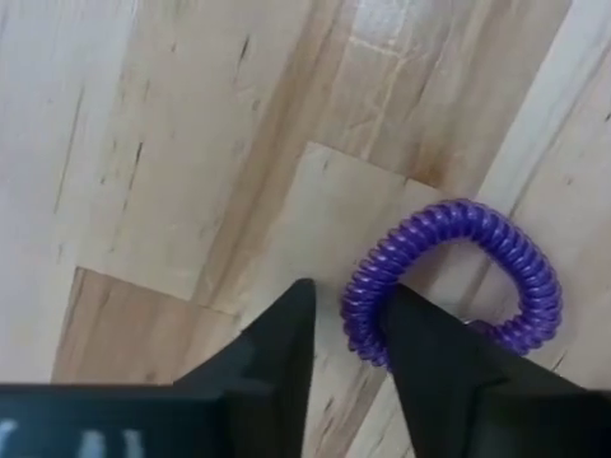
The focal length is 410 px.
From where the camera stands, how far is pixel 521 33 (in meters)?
0.08

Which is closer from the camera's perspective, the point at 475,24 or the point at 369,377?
the point at 475,24

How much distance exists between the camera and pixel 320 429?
104 millimetres

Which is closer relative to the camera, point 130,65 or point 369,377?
point 130,65

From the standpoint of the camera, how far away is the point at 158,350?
0.10 metres

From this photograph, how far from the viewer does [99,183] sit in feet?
0.28

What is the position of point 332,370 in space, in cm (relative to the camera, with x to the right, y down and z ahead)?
(0.7, 3.4, 9.8)

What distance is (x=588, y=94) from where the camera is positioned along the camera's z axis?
0.08m

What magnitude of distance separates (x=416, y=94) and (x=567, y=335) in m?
0.07

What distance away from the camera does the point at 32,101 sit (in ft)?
0.26

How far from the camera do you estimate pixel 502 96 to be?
0.265 feet

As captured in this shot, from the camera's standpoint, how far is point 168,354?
0.317ft

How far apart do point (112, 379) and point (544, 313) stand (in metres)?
0.10

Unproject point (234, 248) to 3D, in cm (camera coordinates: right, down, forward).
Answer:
(-1.5, 0.4, 8.9)

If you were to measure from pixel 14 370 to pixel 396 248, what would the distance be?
9.2 cm

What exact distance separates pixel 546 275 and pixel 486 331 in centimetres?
1.8

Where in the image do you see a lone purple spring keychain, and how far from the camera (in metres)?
[507,255], 0.084 metres
